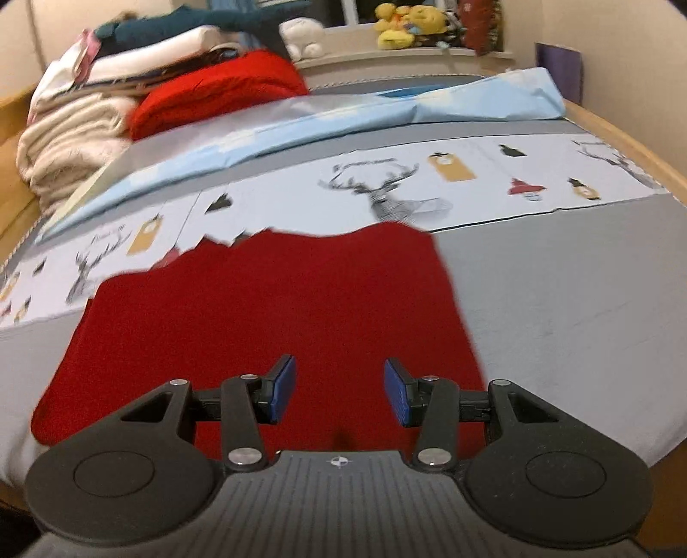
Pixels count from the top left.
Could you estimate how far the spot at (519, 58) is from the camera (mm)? 1064
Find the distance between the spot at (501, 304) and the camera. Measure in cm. 32.2
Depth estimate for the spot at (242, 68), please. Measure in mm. 758
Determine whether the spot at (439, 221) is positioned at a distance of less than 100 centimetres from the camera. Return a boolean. true
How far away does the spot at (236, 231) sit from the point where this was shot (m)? 0.516
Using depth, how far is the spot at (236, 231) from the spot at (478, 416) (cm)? 50.2
